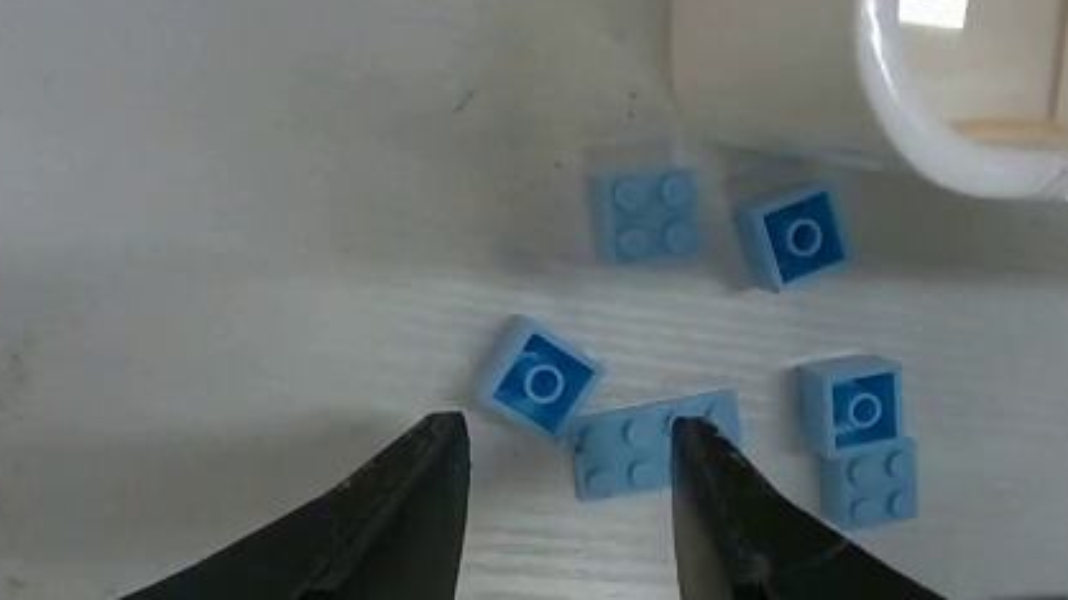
Query: How wide must the gripper open to fit around the light blue lego seen at x=540, y=376? No need to be exact. Don't use digits.
Result: Two centimetres
Query: What is the true 3D distance from the light blue lego seen at x=540, y=376 to the blue brick seen at x=795, y=238? No need to be exact. Don't use digits.
Result: Five centimetres
